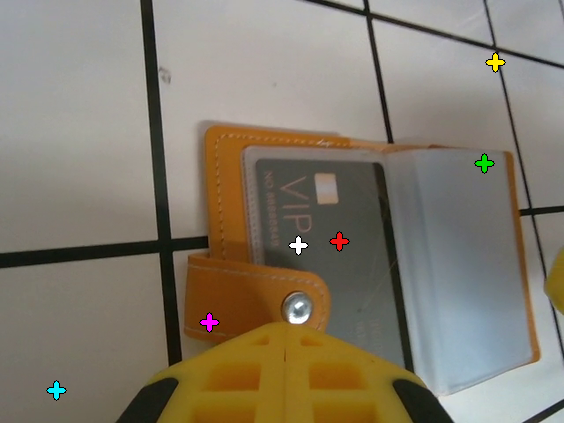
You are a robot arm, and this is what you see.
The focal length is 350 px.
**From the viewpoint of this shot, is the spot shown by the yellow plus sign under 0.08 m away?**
nope

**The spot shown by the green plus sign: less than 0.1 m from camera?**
nope

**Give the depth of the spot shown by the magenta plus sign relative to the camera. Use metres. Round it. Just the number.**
0.09

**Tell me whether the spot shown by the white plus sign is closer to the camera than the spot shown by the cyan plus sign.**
nope

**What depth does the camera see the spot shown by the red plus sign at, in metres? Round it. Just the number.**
0.12

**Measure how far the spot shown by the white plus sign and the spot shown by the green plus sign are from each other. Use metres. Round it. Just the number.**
0.10

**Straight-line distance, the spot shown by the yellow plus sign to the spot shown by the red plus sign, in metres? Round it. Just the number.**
0.17

